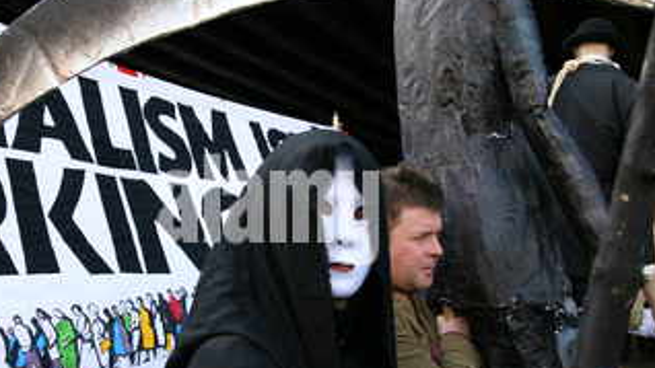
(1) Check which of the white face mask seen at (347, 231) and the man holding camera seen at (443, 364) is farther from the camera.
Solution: The man holding camera, I'd say.
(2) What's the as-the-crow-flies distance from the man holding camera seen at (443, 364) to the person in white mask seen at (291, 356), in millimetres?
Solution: About 471 millimetres, straight-line.
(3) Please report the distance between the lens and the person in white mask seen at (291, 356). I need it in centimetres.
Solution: The person in white mask seen at (291, 356) sits about 126.3 centimetres away.
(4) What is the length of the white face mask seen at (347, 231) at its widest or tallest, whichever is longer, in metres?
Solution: I'd put the white face mask seen at (347, 231) at 0.270 metres.
